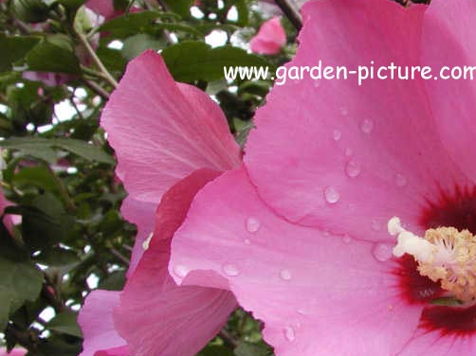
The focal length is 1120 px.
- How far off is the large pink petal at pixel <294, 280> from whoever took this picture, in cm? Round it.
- 22 cm
